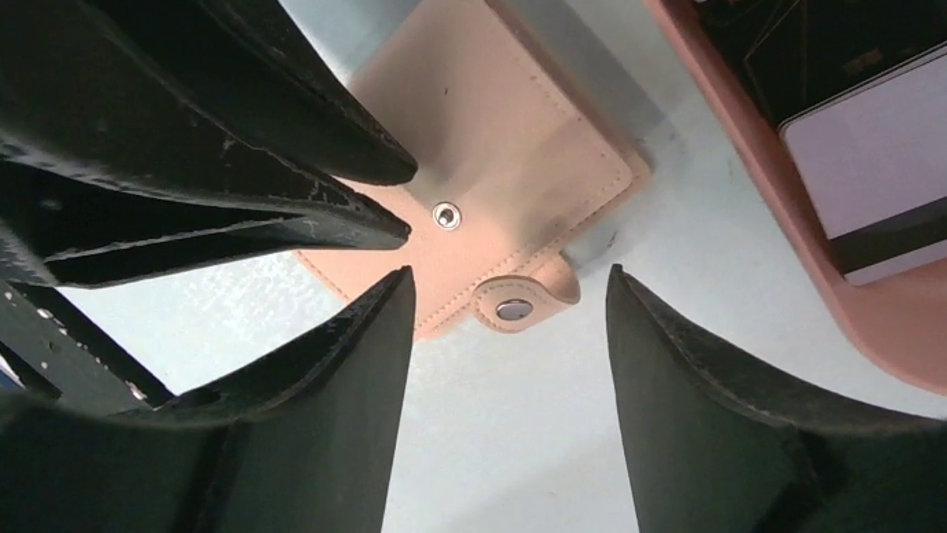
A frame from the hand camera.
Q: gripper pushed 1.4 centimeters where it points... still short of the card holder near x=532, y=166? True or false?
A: true
